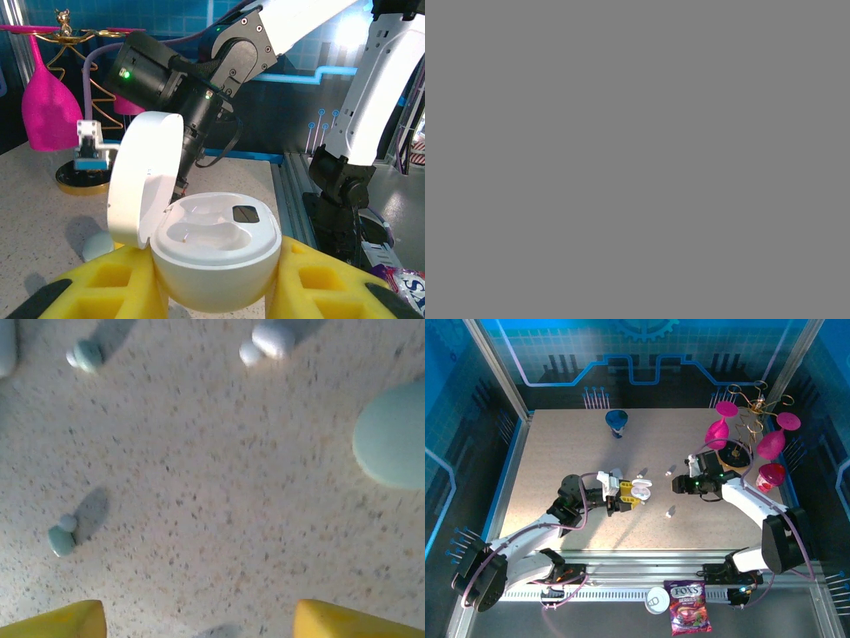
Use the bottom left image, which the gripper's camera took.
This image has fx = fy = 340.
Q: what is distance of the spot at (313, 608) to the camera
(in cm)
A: Roughly 8.2 cm from the viewpoint.
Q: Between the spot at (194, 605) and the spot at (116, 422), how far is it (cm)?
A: Straight line: 12.2 cm.
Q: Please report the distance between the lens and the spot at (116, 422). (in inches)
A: 8.5 in or so.
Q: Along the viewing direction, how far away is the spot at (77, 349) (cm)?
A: Roughly 21.3 cm from the viewpoint.
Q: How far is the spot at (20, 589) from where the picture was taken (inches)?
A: Approximately 9.4 in.
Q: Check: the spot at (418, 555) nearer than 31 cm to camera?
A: yep
